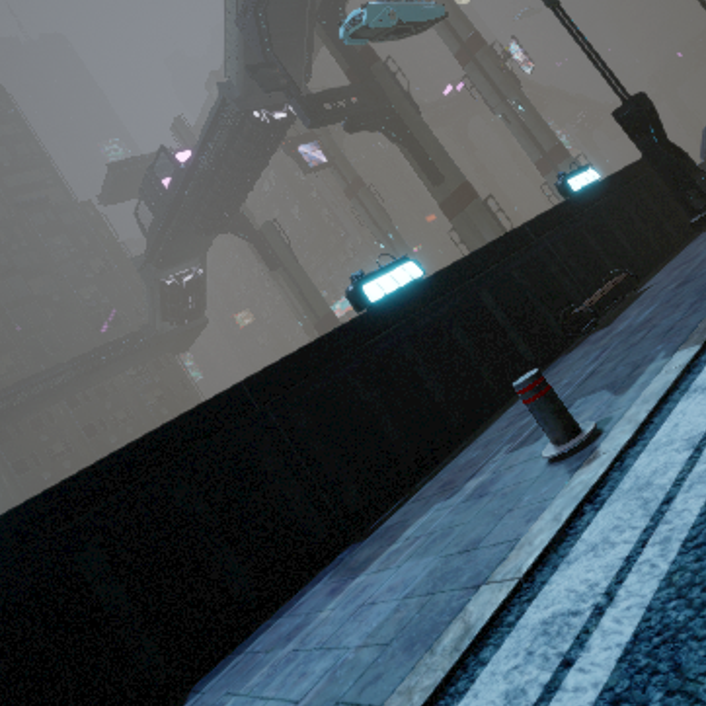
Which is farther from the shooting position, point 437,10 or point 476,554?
point 437,10

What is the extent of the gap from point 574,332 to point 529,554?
6.88m

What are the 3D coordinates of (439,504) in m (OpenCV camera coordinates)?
(0.76, 1.31, 5.58)

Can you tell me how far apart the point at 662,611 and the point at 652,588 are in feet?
0.55

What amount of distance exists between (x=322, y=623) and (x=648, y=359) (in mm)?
3550

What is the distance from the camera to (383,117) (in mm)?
31392

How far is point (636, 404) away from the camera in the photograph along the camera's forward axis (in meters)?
4.49

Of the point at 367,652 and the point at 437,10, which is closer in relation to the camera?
the point at 367,652

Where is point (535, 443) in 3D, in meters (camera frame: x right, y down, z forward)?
(1.56, 0.76, 5.40)

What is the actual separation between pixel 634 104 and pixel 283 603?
11.5 meters

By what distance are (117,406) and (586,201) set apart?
54.6 meters

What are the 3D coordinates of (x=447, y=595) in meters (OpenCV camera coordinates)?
(0.53, 1.33, 3.56)

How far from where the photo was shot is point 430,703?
8.66ft

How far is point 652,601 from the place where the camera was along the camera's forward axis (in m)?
2.29

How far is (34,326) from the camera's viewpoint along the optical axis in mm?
56116

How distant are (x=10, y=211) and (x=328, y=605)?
220ft

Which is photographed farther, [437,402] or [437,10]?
[437,10]

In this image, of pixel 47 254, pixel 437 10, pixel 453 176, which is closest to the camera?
pixel 437 10

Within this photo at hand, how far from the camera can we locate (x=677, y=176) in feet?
39.9

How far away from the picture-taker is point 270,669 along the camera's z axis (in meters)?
4.36

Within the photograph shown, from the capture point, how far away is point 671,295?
7.89 m

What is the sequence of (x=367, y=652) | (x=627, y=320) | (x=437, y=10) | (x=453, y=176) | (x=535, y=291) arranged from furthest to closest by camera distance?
(x=453, y=176) > (x=437, y=10) > (x=535, y=291) > (x=627, y=320) > (x=367, y=652)

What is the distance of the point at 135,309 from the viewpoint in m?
63.4
